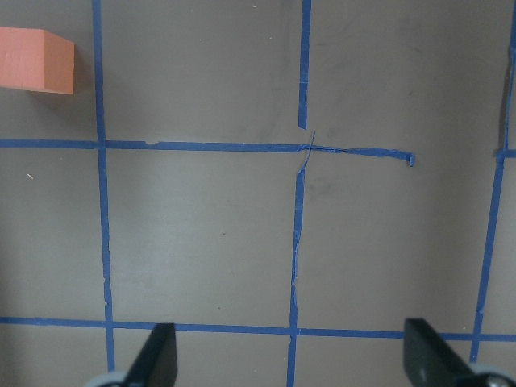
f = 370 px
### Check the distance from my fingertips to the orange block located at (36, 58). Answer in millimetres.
My estimate: 383 millimetres.

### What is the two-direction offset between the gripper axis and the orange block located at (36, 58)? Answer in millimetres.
The gripper should go 243 millimetres to the left and 174 millimetres up.

